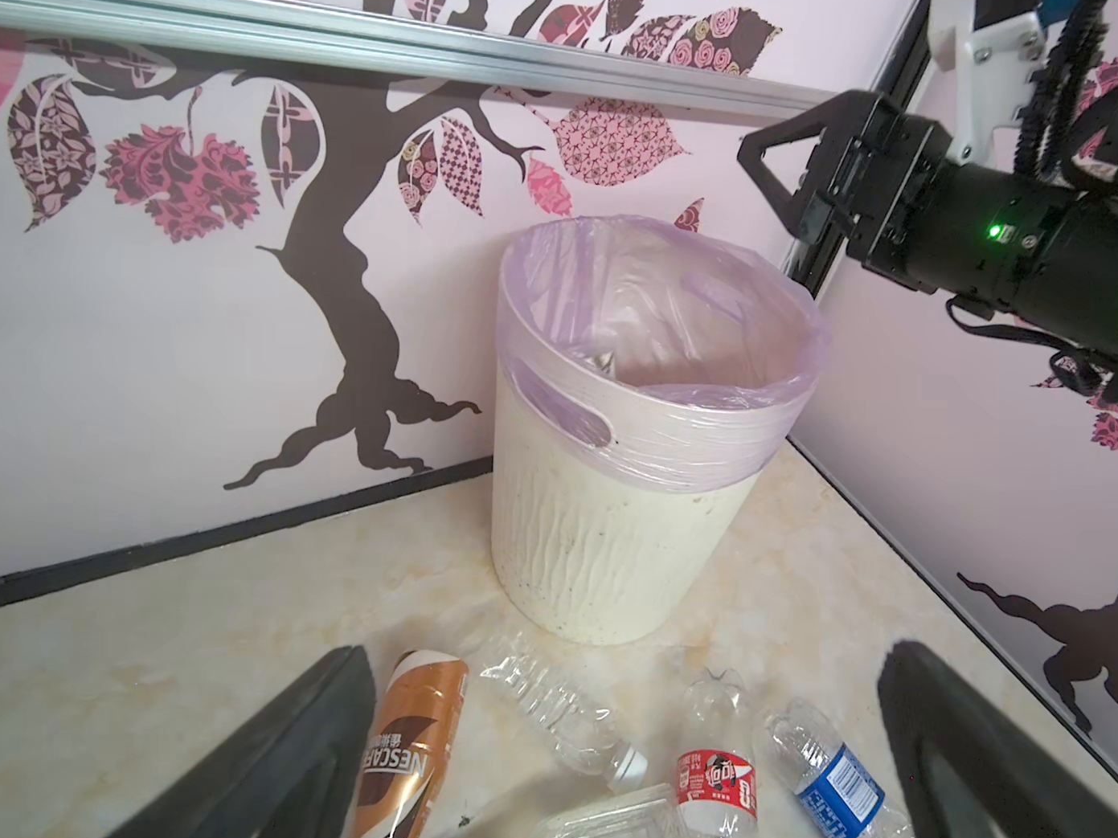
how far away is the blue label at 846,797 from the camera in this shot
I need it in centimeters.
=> 41.4
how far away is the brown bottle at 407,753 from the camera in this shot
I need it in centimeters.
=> 36.7
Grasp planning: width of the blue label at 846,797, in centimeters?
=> 5.3
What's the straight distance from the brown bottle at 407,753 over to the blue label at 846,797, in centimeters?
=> 32.8
